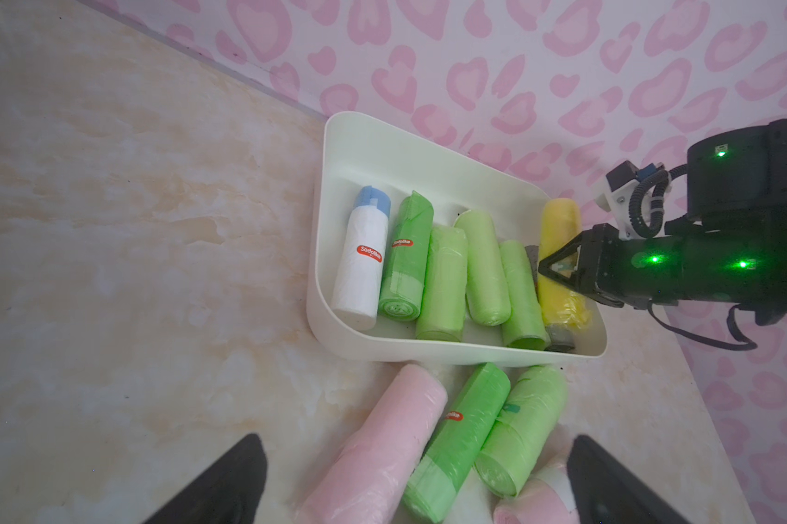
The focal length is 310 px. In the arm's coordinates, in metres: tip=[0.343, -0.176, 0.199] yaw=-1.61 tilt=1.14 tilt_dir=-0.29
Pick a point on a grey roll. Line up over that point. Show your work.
Grey roll: at (560, 336)
Spot straight below the gripper: (293, 482)
Offset right in the picture ≈ 0.278 m
Offset up in the picture ≈ 0.148 m
Picture right, in the arm's axes = (cos(yaw), sin(yaw)) = (cos(-1.61), sin(-1.61)) = (-0.039, -0.999)
Picture up, in the arm's axes = (-sin(yaw), cos(yaw)) = (0.999, -0.039)
Move = offset right * picture right + offset up * picture up = 0.278 * (-0.039, -0.999) + 0.148 * (0.999, -0.039) = (0.137, -0.283) m
New position = tip + move = (0.343, -0.176) + (0.137, -0.283) = (0.480, -0.459) m
Length of the move = sqrt(0.137^2 + (-0.283)^2) = 0.314 m
Lined up before moving (within 0.02 m)? 0.314 >= 0.02, so no
